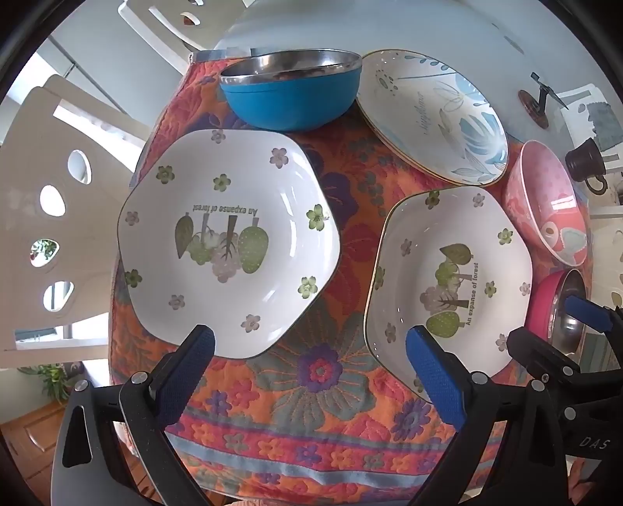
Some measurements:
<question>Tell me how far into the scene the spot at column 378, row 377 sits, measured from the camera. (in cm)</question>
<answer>around 17.6 centimetres</answer>
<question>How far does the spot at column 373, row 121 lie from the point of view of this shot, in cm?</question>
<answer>around 17.5 centimetres</answer>
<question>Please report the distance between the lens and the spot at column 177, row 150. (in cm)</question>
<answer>around 16.4 centimetres</answer>
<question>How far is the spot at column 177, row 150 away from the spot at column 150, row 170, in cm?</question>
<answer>around 3.0 centimetres</answer>
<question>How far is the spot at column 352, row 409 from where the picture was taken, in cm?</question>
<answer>around 17.3 centimetres</answer>
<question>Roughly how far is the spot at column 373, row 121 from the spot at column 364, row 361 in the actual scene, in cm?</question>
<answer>around 20.0 centimetres</answer>
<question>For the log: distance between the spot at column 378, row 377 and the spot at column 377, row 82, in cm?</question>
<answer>around 27.4 centimetres</answer>
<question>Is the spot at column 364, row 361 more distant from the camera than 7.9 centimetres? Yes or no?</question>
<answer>yes</answer>
